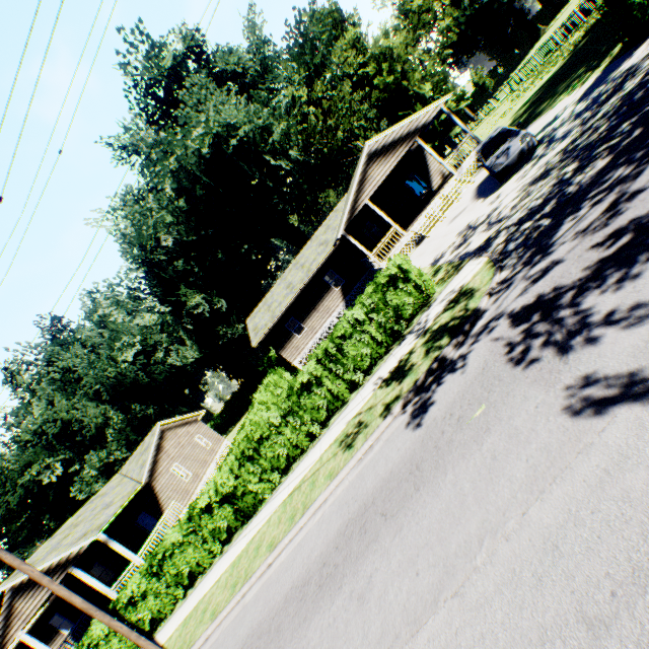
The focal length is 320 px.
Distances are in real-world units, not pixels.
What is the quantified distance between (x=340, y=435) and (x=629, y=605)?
7.98 meters

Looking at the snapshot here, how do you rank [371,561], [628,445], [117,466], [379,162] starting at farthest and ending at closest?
[117,466] > [379,162] > [371,561] > [628,445]

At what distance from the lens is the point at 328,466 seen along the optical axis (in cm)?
948

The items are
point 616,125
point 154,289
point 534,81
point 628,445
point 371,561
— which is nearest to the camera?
point 628,445

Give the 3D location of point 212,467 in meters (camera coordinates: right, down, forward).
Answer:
(-9.58, 12.27, 27.75)

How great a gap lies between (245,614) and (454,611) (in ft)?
21.6

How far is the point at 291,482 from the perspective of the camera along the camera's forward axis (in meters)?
11.2

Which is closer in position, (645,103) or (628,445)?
(628,445)

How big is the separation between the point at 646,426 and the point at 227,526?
44.8 feet

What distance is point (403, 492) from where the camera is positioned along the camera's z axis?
609cm

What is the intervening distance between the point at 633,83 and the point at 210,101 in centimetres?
3533

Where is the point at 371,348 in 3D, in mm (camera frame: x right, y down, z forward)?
(1726, 872, 11875)

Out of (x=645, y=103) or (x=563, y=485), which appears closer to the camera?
(x=563, y=485)

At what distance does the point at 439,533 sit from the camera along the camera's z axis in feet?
15.7

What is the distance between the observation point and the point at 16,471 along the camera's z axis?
56.8 metres

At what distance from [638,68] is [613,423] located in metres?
12.9

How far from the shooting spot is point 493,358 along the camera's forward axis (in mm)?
6531

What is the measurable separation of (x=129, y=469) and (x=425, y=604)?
2808cm

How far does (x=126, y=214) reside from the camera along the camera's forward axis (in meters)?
46.2

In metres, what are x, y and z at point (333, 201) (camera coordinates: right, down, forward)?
(2.09, -29.88, 78.69)

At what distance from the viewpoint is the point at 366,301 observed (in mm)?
11703

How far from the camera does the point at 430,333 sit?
32.0 ft

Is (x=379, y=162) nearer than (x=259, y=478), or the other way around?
(x=259, y=478)
